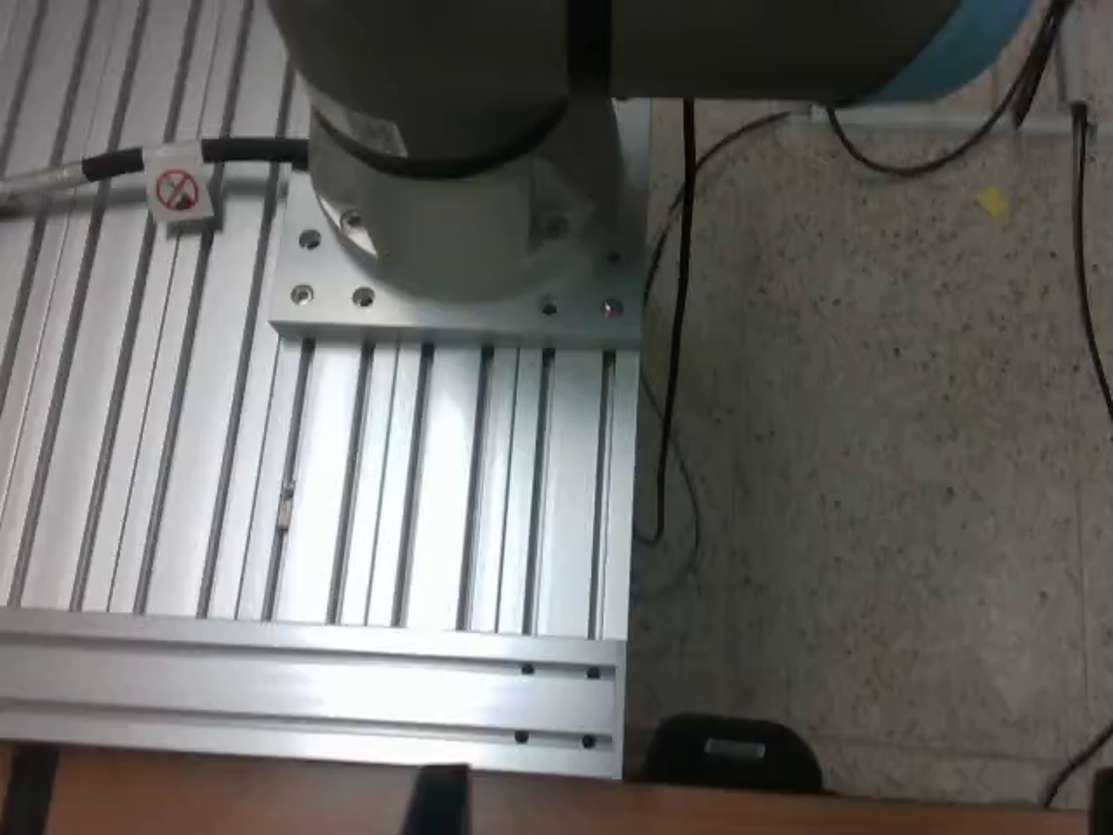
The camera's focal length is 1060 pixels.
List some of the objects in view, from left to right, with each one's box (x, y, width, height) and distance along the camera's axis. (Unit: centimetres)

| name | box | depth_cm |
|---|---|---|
| black plastic object | [643, 715, 181, 80] | 74.5 |
| yellow paper scrap | [977, 186, 33, 31] | 133.0 |

